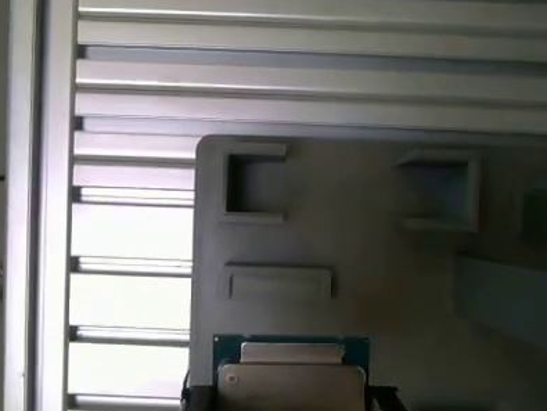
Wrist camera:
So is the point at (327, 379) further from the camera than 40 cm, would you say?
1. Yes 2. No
2.
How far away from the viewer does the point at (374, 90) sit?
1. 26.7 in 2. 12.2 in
2.
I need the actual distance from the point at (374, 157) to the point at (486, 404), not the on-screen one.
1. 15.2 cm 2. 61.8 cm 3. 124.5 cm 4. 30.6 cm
1.
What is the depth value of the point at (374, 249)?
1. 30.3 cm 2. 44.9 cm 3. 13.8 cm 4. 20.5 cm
1.
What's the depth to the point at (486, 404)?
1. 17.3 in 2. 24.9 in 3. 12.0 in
3.
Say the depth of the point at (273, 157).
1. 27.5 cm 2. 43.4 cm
1.
